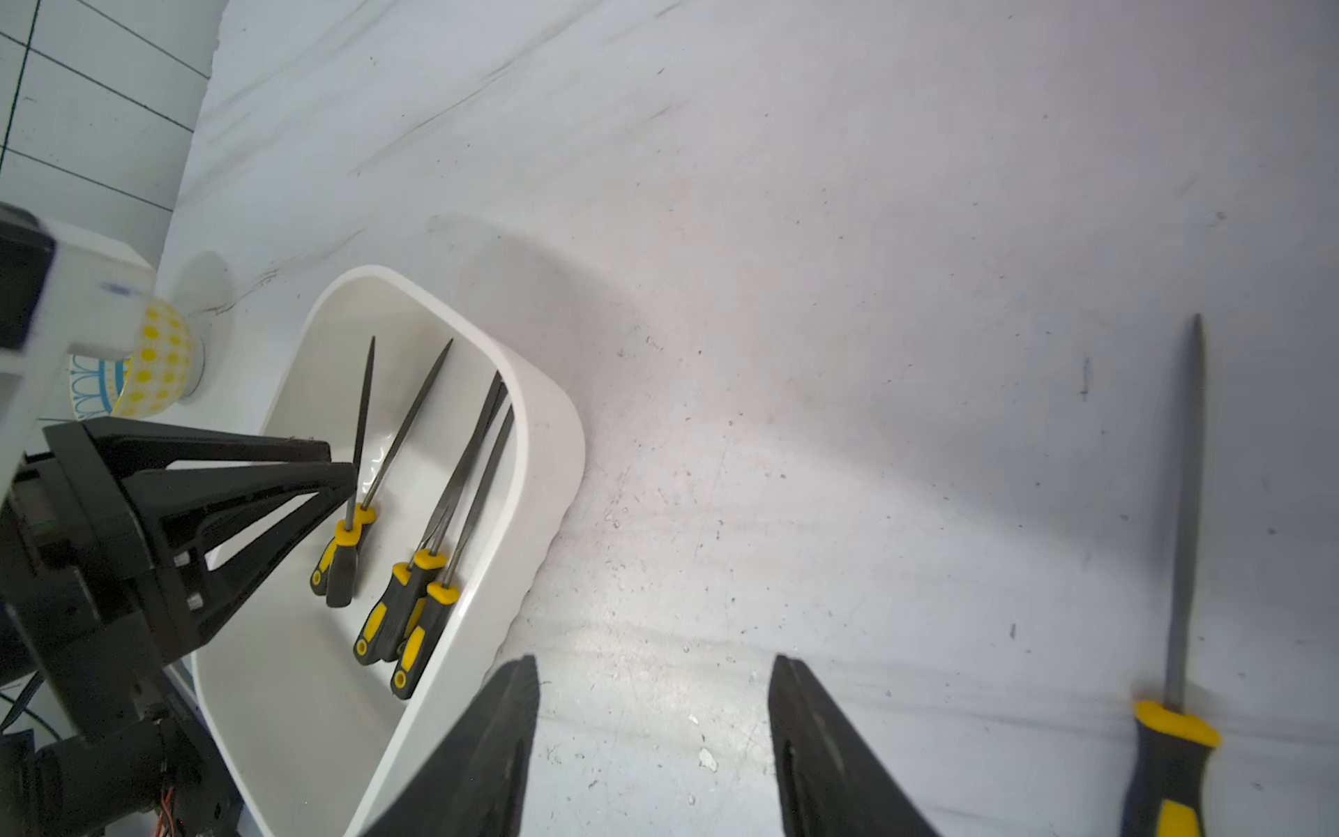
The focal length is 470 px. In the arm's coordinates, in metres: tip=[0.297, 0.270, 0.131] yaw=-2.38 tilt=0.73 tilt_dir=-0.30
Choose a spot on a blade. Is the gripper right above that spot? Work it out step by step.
Blade: pixel (1192, 434)
Where the gripper would land: (767, 587)
Gap right in the picture ~ 0.140 m
Gap up in the picture ~ 0.056 m
Picture right, in the arm's axes = (cos(yaw), sin(yaw)) = (cos(-2.38), sin(-2.38)) = (-0.724, -0.690)
Picture up, in the arm's axes = (-sin(yaw), cos(yaw)) = (0.690, -0.724)
Move = gap right * picture right + gap up * picture up = 0.140 * (-0.724, -0.690) + 0.056 * (0.690, -0.724) = (-0.063, -0.137) m
New position = tip + move = (0.297, 0.270) + (-0.063, -0.137) = (0.234, 0.133) m
Distance to move = sqrt((-0.063)**2 + (-0.137)**2) = 0.151 m
Lined up (within 0.02 m)? 0.151 >= 0.02, so no
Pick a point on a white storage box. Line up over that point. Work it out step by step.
White storage box: pixel (323, 745)
Where the gripper would land: (767, 587)
Gap right in the picture ~ -0.241 m
Gap up in the picture ~ -0.092 m
Picture right, in the arm's axes = (cos(yaw), sin(yaw)) = (cos(-2.38), sin(-2.38)) = (-0.724, -0.690)
Picture up, in the arm's axes = (-sin(yaw), cos(yaw)) = (0.690, -0.724)
Move = gap right * picture right + gap up * picture up = -0.241 * (-0.724, -0.690) + (-0.092) * (0.690, -0.724) = (0.111, 0.233) m
New position = tip + move = (0.297, 0.270) + (0.111, 0.233) = (0.408, 0.503) m
Distance to move = sqrt(0.111**2 + 0.233**2) = 0.258 m
Lined up before moving (within 0.02 m)? 0.258 >= 0.02, so no
